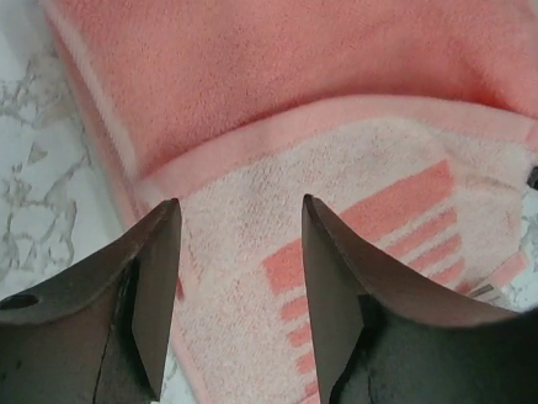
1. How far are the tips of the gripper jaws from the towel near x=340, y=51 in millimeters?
About 113 millimetres.
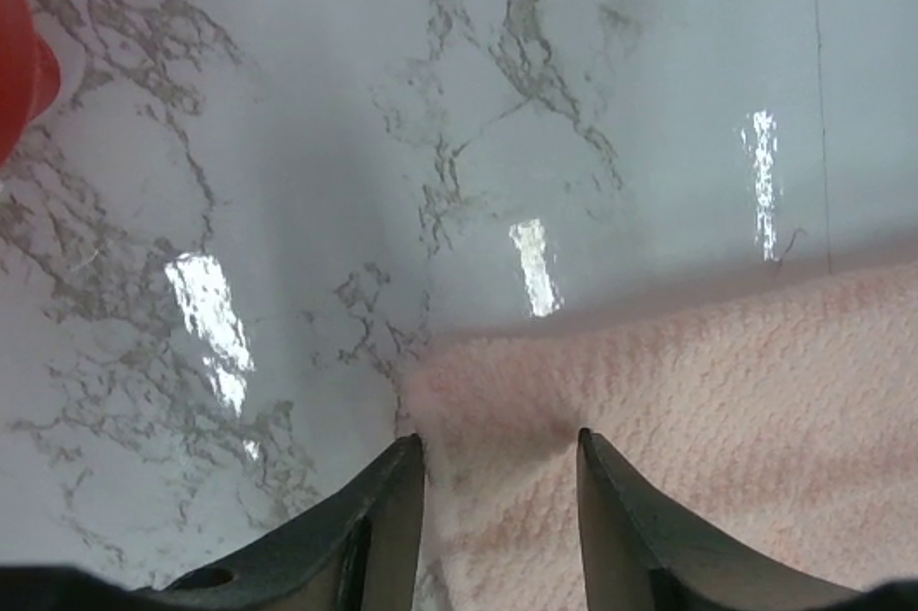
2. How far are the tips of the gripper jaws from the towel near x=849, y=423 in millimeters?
About 114 millimetres.
